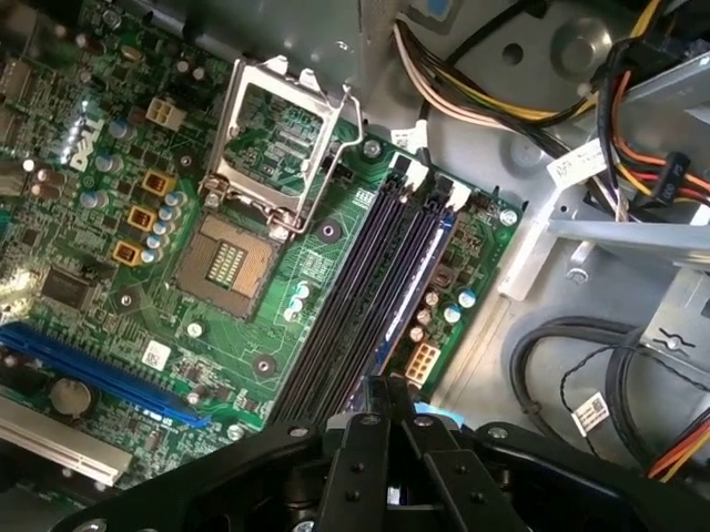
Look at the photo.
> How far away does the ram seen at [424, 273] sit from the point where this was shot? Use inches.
7.4
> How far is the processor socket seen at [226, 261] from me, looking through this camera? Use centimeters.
21.2
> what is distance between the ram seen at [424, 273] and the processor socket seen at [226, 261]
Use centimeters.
9.5
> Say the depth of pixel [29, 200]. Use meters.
0.210
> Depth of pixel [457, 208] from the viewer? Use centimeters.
19.2
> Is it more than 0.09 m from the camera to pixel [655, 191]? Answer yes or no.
yes
